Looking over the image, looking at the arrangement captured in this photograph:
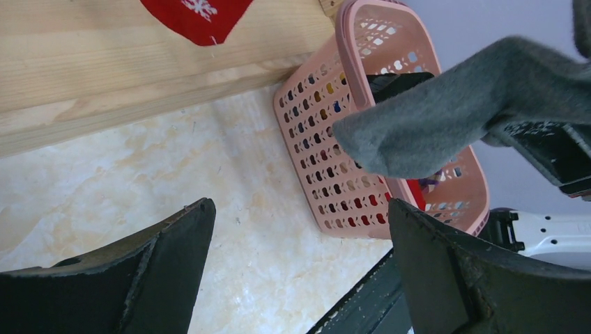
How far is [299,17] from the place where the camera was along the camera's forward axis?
0.518 metres

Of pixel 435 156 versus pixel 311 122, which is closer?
pixel 435 156

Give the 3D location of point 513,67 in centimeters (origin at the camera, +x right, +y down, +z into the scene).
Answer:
(9.9, -4.6, 13.8)

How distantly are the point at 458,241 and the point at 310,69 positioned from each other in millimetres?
297

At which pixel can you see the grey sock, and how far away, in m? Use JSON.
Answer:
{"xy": [411, 125], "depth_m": 0.166}

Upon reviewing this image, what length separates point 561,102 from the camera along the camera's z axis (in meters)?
0.139

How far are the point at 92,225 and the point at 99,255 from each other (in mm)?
232

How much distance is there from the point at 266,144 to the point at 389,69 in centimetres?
22.1

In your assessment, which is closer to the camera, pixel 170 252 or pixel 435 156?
pixel 170 252

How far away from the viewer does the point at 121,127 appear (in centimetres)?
30.3

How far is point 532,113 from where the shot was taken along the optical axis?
0.143 metres

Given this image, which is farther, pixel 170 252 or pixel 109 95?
pixel 109 95

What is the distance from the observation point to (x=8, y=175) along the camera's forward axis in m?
0.242

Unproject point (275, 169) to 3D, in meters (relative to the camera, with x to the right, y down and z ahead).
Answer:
(-0.034, 0.003, 0.410)

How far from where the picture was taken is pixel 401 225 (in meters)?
0.129

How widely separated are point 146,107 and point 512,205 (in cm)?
85.0

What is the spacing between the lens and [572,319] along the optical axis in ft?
0.171

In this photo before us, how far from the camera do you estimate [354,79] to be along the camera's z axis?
29.1 centimetres
